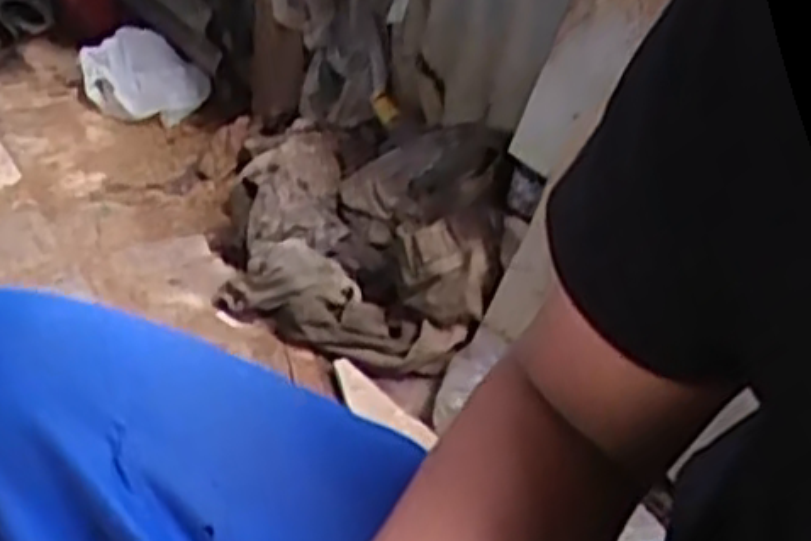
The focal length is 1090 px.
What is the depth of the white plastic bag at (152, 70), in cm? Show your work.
Edge pixels: (81, 80), (210, 80)
Physical span ~ 22.1 cm
Apparent span = 210 - 81 = 129 px
Distance from the camera = focal length * physical span / apparent span = 1090 * 22.1 / 129 = 186.7 cm
